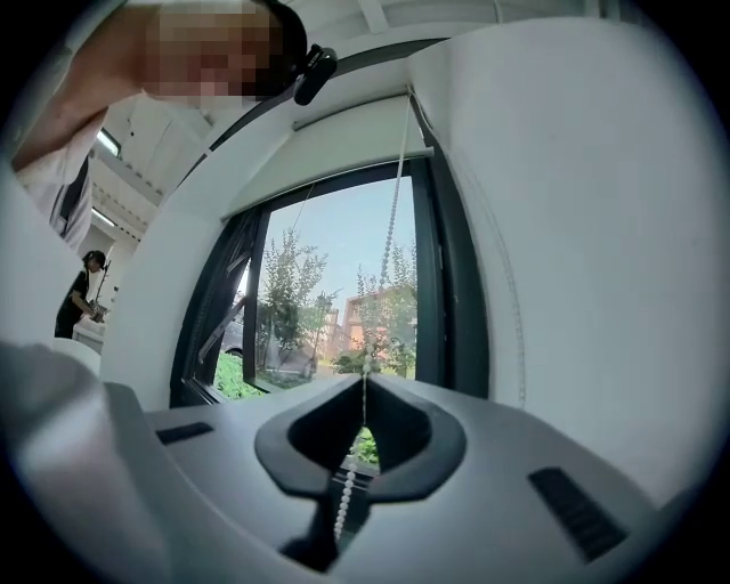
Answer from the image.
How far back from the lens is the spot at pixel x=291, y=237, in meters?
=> 0.629
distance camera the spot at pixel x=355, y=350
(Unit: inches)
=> 18.0
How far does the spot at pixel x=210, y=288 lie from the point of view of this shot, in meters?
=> 0.486
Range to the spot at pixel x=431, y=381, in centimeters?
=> 19.4
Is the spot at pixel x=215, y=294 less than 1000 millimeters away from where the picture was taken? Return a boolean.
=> True
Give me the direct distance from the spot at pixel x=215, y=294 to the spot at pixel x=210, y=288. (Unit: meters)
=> 0.029
